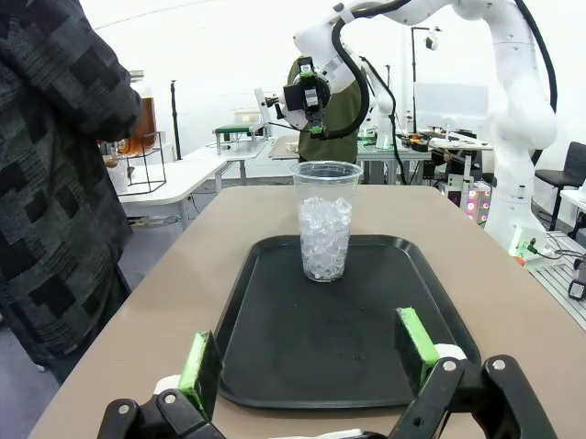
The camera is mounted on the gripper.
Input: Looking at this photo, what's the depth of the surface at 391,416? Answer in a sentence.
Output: The surface at 391,416 appears at a camera distance of 23.6 centimeters.
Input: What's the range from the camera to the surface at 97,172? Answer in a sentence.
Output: The camera's distance to the surface at 97,172 comes out to 47.1 centimeters.
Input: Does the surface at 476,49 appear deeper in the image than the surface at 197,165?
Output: Yep.
